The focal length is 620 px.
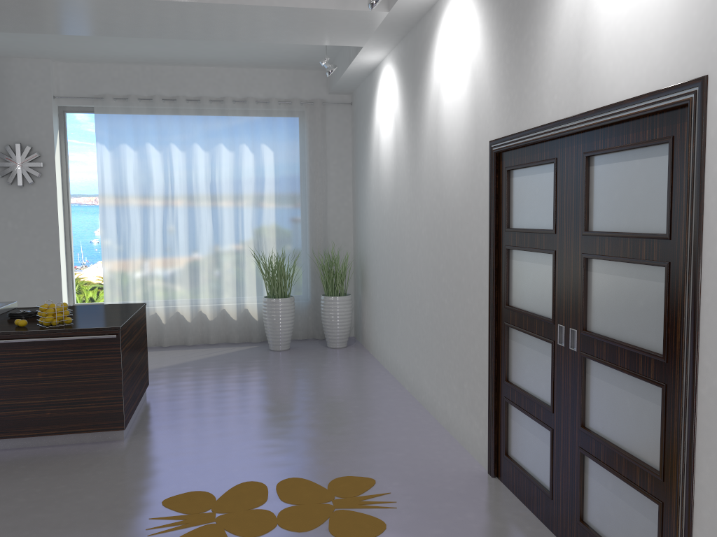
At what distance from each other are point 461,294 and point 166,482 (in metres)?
2.26

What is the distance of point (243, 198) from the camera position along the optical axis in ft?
26.0

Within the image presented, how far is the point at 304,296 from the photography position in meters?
8.13

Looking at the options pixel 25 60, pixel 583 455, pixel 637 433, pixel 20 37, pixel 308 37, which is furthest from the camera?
pixel 25 60

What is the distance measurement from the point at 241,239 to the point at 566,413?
565 cm

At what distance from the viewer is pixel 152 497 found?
11.9 feet

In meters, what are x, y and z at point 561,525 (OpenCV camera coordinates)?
(1.00, 1.27, 3.07)

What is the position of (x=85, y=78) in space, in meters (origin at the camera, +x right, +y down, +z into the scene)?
(-3.30, -2.29, 7.48)

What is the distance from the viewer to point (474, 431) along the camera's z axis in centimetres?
413

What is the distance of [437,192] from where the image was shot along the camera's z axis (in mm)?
4743

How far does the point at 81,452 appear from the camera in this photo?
4331mm

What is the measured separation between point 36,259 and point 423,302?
494 centimetres

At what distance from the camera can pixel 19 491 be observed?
12.2 feet

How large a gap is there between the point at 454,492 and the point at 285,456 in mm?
1212

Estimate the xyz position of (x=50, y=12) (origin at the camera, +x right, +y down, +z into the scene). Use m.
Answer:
(-2.35, -1.95, 4.72)

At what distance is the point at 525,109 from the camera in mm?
3268

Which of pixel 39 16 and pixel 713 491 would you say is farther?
pixel 39 16

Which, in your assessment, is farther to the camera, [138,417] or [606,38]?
[138,417]

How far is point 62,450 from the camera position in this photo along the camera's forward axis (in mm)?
4374

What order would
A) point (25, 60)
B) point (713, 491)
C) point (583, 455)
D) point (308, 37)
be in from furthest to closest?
point (25, 60) > point (308, 37) > point (583, 455) > point (713, 491)

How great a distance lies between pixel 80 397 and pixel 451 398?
2.67 metres

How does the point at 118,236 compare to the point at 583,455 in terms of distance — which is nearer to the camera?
the point at 583,455

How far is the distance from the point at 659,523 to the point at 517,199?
179 centimetres
